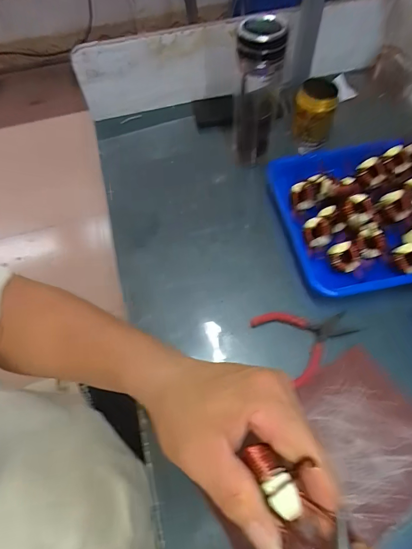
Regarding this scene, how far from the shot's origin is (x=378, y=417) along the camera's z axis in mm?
354

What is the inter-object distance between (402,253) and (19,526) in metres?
0.48

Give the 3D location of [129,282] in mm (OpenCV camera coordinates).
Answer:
(-104, 11, 453)

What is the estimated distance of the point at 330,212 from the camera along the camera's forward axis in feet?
1.56

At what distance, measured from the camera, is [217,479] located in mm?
183

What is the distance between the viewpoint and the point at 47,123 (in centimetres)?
217.0

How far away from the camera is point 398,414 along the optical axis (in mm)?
356

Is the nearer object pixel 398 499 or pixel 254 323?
pixel 398 499

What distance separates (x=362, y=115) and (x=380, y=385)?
0.57 metres

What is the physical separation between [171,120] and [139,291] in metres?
0.39

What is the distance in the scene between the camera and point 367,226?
0.46 metres

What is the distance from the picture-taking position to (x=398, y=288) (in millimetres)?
407

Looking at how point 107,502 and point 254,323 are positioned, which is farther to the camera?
point 254,323

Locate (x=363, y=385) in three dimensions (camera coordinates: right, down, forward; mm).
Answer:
(174, 123, 368)

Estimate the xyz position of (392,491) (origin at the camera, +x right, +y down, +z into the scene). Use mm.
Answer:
(179, 208, 319)

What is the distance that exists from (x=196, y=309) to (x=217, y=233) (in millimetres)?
120

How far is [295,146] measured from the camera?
0.59m

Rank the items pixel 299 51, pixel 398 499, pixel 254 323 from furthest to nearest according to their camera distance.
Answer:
1. pixel 299 51
2. pixel 254 323
3. pixel 398 499

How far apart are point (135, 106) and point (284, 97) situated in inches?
11.87

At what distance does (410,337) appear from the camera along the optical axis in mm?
394

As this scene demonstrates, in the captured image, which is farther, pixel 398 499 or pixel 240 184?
pixel 240 184

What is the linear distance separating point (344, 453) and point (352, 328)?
137 mm

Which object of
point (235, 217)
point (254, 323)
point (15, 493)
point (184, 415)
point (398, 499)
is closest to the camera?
point (184, 415)
